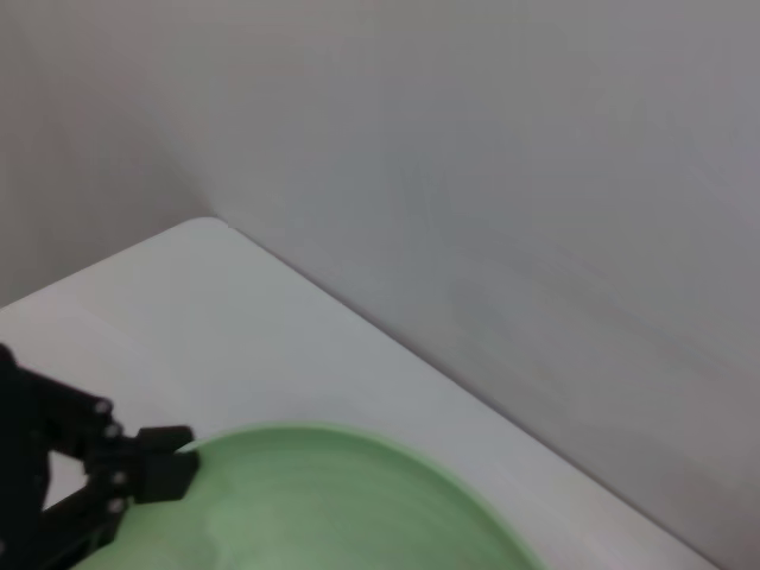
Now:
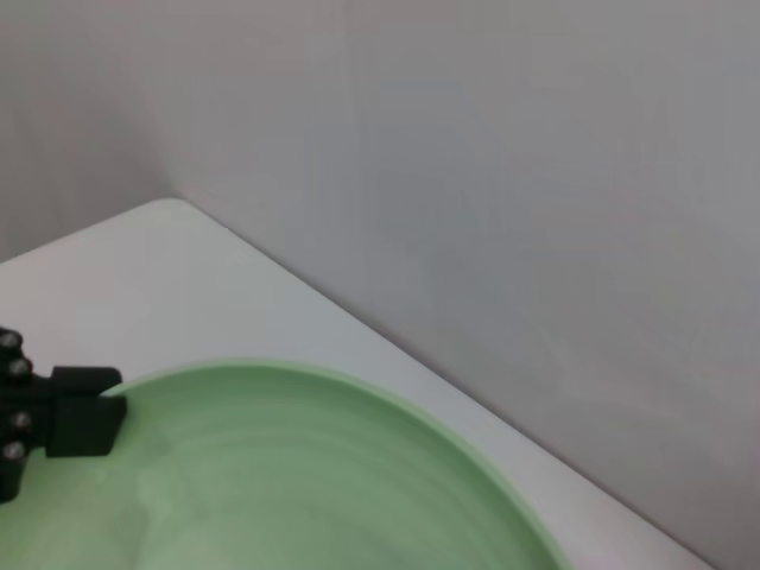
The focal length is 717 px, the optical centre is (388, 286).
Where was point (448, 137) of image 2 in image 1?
[474, 172]
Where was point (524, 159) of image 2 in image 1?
[546, 195]
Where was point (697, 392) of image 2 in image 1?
[712, 410]
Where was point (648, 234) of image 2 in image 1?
[665, 268]
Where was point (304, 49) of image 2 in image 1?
[336, 86]
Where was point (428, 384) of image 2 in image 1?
[456, 395]
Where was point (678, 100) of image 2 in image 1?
[691, 151]
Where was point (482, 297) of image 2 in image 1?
[507, 317]
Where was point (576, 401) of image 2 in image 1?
[598, 415]
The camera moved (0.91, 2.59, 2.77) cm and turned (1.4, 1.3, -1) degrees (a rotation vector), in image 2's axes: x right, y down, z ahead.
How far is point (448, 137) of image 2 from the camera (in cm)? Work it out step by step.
In image 1: (474, 172)
Lens distortion: small
Without the rotation = (474, 172) rotated by (-1.4, -1.3, 1) degrees = (459, 192)
Disparity in y = 192 - 137 = 55 px
Pixels from centre = 192 - 286 = -94 px
Depth = (focal length * move down - pixels from centre * move ahead) / disparity = (717 * 2.59 - (-94) * 2.77) / 55 = (1857.03 - (-260.38)) / 55 = 2117.41 / 55 = 38.5 cm
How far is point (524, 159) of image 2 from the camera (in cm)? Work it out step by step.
In image 1: (546, 195)
Lens distortion: small
Without the rotation = (546, 195) rotated by (-1.4, -1.3, 1) degrees = (530, 216)
Disparity in y = 216 - 159 = 57 px
Pixels from centre = 216 - 286 = -70 px
Depth = (focal length * move down - pixels from centre * move ahead) / disparity = (717 * 2.59 - (-70) * 2.77) / 57 = (1857.03 - (-193.9)) / 57 = 2050.93 / 57 = 36.0 cm
